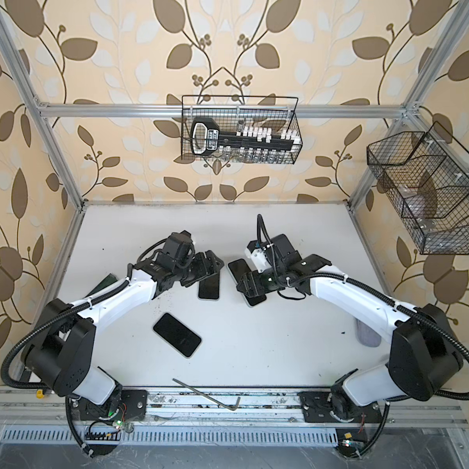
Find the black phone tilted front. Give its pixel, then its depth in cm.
(179, 336), 86.9 cm
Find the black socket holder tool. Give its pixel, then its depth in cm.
(250, 144), 84.6 cm
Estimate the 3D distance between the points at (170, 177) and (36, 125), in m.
0.491
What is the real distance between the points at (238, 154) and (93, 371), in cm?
68.9
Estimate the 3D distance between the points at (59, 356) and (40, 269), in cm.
61.5
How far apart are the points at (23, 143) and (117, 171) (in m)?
0.330
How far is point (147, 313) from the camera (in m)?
0.920
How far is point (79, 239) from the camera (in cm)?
112.7
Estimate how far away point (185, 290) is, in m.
0.973
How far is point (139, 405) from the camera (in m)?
0.750
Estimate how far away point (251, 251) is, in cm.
79.6
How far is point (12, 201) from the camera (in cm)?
84.0
